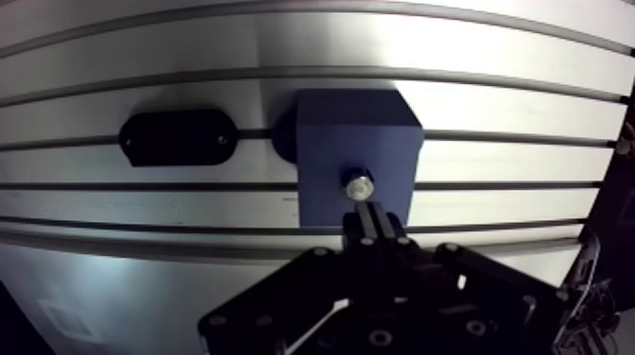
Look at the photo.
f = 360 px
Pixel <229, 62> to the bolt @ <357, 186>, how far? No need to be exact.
13 centimetres
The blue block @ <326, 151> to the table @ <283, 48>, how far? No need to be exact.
9 centimetres
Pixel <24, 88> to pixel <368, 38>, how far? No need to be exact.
31 centimetres
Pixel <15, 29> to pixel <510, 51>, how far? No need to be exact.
42 centimetres
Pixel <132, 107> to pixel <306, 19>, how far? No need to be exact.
16 centimetres
